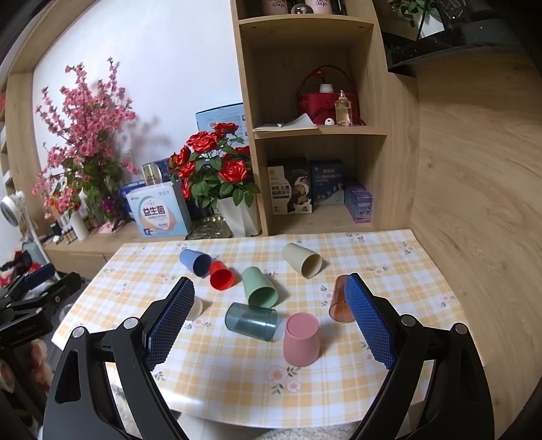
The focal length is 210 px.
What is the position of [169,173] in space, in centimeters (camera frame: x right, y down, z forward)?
(-44.2, -23.2, 85.6)

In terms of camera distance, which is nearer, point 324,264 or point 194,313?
point 194,313

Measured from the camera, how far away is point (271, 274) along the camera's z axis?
571 mm

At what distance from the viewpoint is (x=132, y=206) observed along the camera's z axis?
0.821 meters

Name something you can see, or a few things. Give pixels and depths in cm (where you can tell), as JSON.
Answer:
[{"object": "tabletop", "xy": [390, 257], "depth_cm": 55.2}, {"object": "red cup", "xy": [222, 274], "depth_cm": 54.1}, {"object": "beige cup", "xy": [301, 261], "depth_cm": 51.0}, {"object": "brown cup", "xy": [340, 300]}, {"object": "blue cup", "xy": [195, 262], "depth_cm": 57.6}, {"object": "green cup", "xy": [259, 288]}]

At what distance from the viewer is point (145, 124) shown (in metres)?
0.906

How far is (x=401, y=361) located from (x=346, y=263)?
55.1 cm

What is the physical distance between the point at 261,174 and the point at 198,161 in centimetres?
21.2

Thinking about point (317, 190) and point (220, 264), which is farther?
point (317, 190)

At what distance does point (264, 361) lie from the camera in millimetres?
344

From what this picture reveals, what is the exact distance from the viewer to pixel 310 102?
2.230 feet

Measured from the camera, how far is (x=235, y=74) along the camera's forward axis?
766 mm

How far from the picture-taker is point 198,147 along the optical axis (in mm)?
540

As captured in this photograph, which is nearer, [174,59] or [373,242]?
[373,242]

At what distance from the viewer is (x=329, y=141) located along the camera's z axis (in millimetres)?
872

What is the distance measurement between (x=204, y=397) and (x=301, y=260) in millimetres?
387

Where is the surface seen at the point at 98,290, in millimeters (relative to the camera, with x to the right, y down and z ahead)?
(-611, 237, 543)

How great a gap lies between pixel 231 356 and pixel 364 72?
935mm
